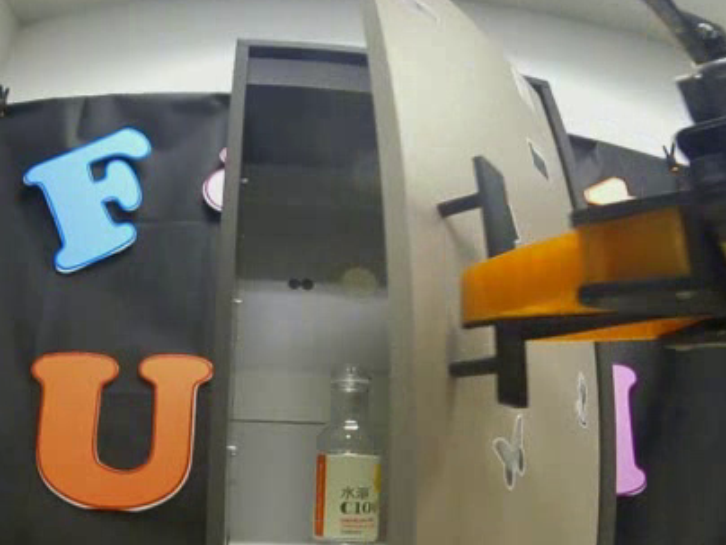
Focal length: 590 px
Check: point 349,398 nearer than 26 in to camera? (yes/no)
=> Yes
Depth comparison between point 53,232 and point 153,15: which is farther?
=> That's point 153,15.
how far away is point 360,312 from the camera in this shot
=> Looks like 30.3 in.
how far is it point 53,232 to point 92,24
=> They're about 48.3 in apart.
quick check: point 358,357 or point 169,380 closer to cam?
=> Point 358,357 is closer.
